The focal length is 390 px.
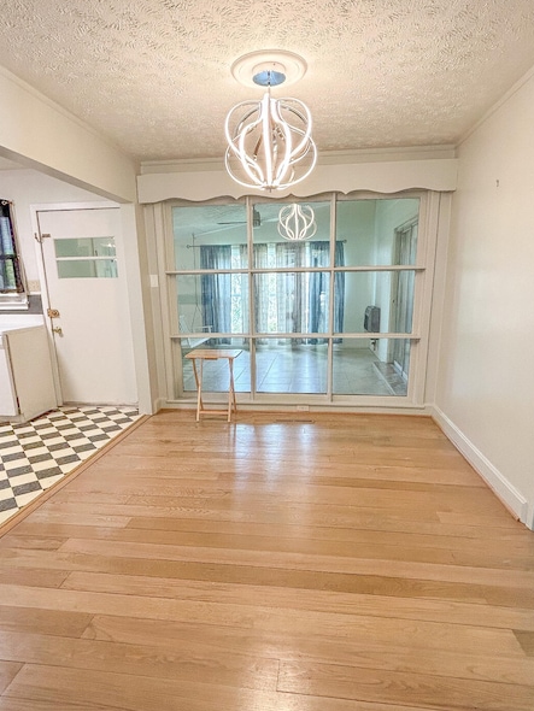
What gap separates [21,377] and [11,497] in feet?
5.58

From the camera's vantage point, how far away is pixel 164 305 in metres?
4.09

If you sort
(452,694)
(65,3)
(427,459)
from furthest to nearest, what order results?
1. (427,459)
2. (65,3)
3. (452,694)

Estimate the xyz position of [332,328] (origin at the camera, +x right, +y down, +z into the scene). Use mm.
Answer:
(658, -250, 4006)

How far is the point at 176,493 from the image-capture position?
7.90ft

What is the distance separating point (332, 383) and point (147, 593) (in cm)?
283

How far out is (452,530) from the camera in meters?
2.02

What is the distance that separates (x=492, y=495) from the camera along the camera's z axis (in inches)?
93.8

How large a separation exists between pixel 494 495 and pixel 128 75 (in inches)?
128

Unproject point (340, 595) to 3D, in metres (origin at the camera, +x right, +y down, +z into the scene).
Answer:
(0.31, 1.02, 1.58)

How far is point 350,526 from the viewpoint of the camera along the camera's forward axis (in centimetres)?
206

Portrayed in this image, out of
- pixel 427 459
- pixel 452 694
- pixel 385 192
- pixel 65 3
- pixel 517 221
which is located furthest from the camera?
pixel 385 192

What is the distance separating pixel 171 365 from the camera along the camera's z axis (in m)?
4.20

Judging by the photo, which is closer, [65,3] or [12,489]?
[65,3]

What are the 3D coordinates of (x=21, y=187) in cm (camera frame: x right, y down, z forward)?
(-247, -166, 400)

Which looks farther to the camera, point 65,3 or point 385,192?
point 385,192

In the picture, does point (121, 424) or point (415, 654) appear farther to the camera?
point (121, 424)

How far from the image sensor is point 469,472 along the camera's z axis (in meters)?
2.67

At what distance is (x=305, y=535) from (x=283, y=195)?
120 inches

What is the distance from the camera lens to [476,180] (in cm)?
303

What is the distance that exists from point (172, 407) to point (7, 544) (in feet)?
7.67

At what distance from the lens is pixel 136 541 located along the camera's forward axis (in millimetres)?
1946

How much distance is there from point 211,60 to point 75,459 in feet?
9.05
